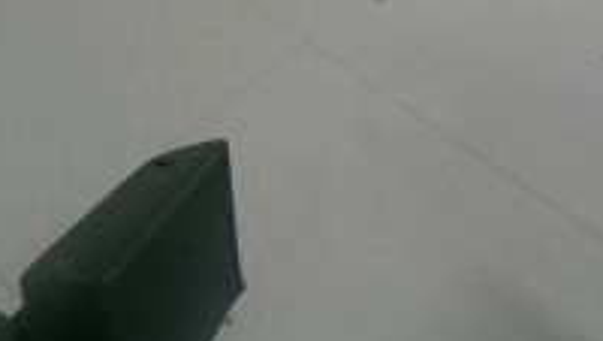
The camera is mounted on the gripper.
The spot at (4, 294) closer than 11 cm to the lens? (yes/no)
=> no
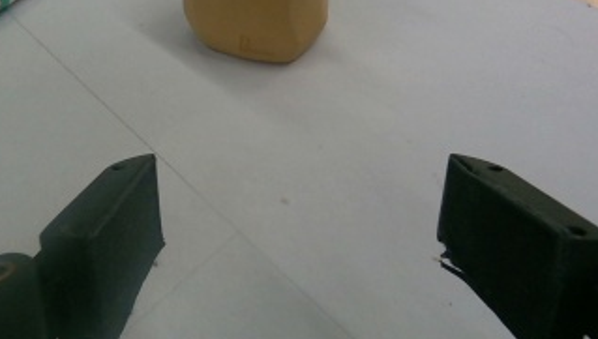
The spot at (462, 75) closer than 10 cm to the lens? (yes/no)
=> no
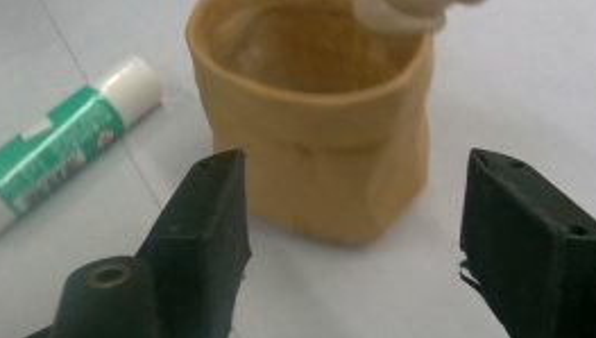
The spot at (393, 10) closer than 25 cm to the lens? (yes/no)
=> yes
